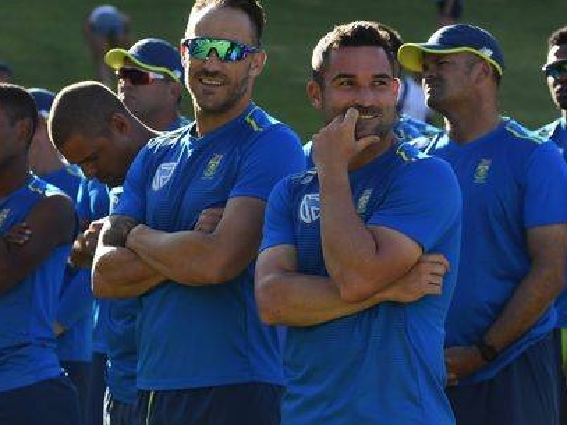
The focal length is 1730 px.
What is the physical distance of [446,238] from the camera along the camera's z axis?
5412 mm

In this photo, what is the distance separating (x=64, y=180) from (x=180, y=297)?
10.9ft

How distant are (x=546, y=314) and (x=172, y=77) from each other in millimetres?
2277

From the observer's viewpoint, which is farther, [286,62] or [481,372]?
[286,62]

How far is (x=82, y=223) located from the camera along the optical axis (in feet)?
27.3

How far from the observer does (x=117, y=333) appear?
6822mm

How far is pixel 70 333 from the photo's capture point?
8991 mm

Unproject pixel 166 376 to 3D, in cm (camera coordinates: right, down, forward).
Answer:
(-40, 57, 597)

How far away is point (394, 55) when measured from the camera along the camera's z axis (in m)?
5.62

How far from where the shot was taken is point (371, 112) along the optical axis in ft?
17.8

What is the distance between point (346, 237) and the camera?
5125 mm

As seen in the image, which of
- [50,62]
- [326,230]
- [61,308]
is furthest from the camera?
[50,62]

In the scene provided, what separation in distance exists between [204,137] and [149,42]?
241cm

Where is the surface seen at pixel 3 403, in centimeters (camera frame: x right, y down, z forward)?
(-116, 79, 716)

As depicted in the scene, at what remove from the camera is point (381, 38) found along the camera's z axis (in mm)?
5529

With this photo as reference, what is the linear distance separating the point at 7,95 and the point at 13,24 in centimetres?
2041

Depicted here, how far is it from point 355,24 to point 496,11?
27005mm

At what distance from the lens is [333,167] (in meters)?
5.21

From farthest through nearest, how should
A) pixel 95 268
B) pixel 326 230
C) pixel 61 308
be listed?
1. pixel 61 308
2. pixel 95 268
3. pixel 326 230

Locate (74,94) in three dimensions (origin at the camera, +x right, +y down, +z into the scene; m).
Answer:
(-0.82, -0.46, 6.73)

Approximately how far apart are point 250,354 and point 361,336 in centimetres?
81

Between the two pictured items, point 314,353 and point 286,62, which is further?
point 286,62
